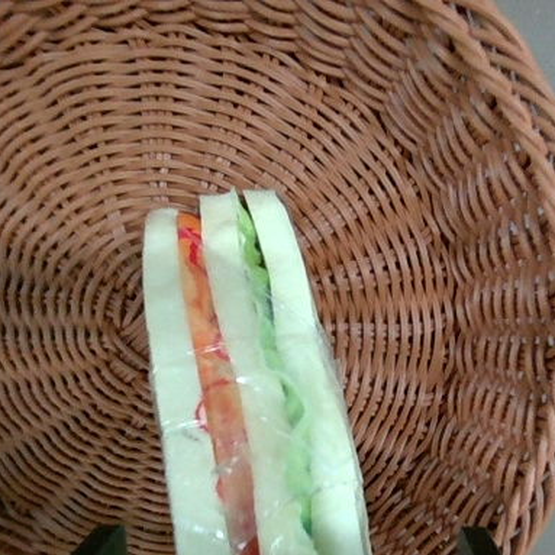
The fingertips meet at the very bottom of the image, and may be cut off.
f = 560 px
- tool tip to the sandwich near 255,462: 35 mm.
